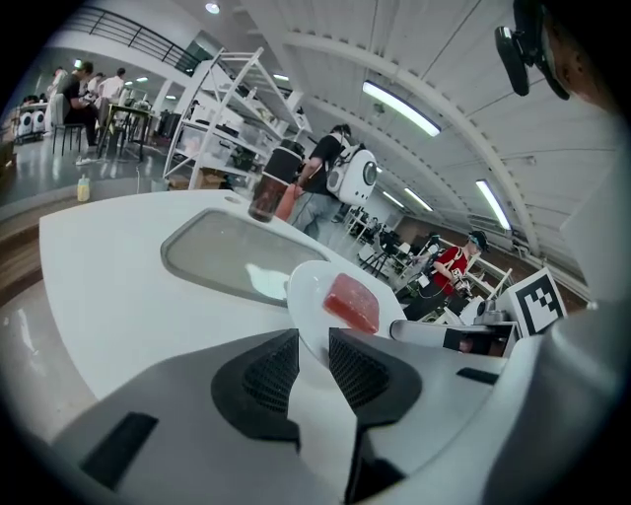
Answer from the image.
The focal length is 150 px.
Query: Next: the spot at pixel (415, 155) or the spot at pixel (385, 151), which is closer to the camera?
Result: spot at pixel (415, 155)
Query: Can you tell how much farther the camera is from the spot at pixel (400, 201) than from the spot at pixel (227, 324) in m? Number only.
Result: 4.25
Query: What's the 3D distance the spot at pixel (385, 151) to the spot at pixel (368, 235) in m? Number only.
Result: 2.46
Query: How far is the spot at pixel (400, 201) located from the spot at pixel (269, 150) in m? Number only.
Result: 4.24
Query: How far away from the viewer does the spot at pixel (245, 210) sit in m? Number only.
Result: 0.45
